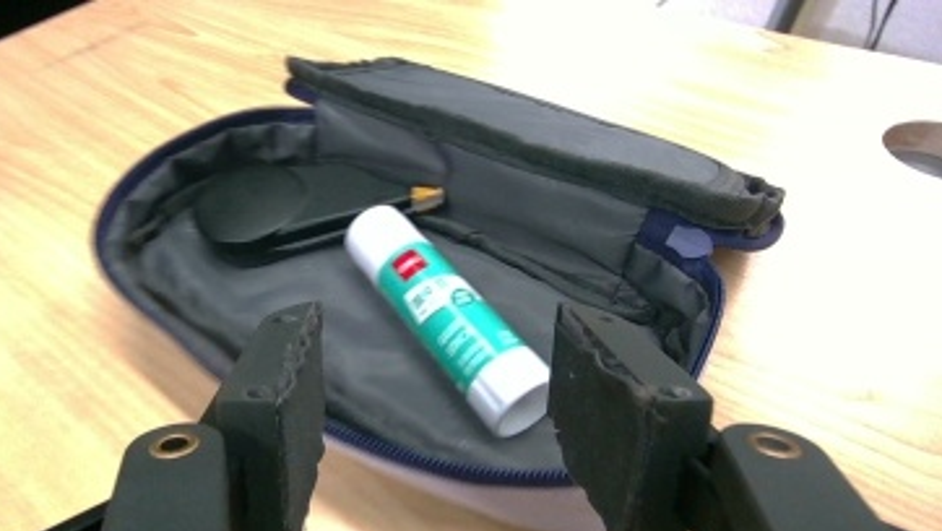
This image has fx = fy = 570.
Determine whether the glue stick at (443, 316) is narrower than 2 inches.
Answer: yes
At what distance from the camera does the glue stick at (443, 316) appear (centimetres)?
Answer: 18.1 centimetres
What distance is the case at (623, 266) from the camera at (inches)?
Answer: 8.0 inches
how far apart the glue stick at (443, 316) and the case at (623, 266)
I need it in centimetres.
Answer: 7.2 centimetres
